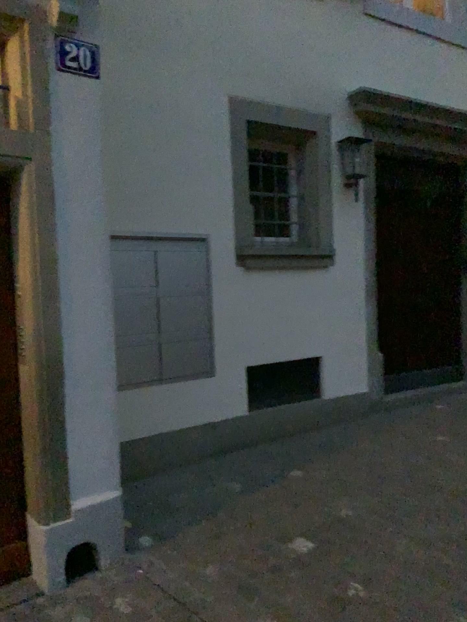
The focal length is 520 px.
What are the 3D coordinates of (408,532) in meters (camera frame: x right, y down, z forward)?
(0.89, 1.16, 2.61)

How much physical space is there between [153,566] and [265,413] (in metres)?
1.77

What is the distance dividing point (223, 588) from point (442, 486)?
5.26 feet

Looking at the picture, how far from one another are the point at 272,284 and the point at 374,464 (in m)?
1.51

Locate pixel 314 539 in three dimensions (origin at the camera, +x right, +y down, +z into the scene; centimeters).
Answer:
(40, 117, 257)

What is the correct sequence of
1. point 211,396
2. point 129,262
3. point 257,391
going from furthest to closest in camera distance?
point 257,391 → point 211,396 → point 129,262

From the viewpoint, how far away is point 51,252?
2287 millimetres

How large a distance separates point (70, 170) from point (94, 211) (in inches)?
8.3

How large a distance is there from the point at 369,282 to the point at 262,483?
7.02 feet

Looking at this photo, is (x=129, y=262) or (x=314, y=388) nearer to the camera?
(x=129, y=262)

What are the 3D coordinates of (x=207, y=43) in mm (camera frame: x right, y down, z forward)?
(-186, -1887, 3729)

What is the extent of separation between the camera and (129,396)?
3.38 metres

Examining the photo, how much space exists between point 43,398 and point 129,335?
1.11 metres

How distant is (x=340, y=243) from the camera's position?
445 cm

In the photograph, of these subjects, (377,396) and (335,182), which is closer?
(335,182)

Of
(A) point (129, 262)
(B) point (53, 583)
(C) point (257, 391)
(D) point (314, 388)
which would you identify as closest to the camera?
(B) point (53, 583)

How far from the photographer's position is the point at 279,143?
14.2 feet

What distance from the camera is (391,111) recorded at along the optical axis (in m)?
4.48

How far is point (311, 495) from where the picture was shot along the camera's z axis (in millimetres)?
3029

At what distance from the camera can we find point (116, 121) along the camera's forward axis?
335 centimetres

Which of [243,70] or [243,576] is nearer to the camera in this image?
[243,576]

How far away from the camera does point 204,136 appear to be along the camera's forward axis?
3.69 meters

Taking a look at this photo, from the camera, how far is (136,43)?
135 inches
